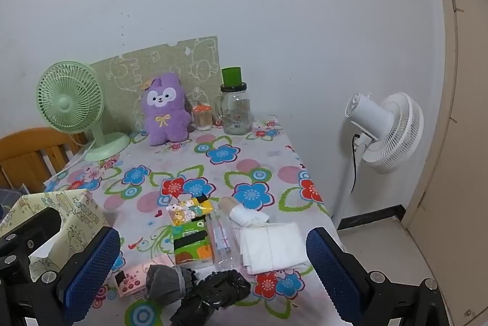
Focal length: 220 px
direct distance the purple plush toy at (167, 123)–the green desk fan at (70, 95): 0.29 m
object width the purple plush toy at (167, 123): 0.12 m
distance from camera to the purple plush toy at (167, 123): 0.62 m
